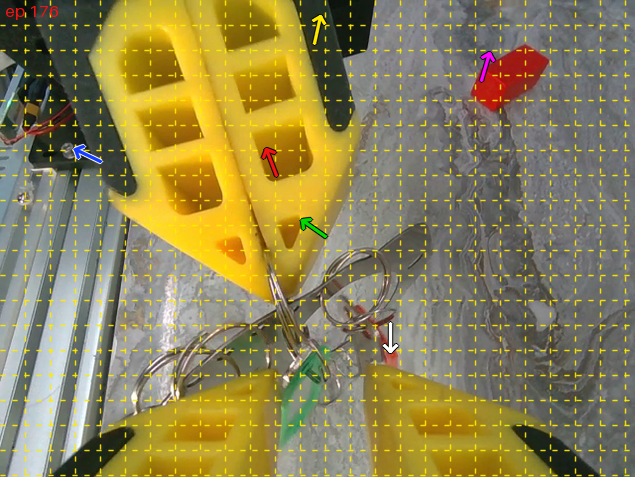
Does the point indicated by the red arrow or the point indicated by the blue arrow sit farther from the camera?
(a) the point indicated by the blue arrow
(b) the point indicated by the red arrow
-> a
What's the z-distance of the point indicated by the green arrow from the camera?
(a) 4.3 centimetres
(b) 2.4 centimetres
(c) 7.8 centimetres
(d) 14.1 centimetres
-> c
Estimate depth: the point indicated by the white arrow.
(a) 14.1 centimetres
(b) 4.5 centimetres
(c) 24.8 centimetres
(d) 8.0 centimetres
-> c
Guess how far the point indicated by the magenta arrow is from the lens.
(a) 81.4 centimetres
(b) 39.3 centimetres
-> b
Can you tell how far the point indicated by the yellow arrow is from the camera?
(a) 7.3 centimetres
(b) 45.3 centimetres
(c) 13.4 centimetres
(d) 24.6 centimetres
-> a
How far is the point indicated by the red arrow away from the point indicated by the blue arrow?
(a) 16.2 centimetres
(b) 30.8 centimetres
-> b
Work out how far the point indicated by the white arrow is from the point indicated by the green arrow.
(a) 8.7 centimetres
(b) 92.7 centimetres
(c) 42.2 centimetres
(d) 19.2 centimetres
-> d
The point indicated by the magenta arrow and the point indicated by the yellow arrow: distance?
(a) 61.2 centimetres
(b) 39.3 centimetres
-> b
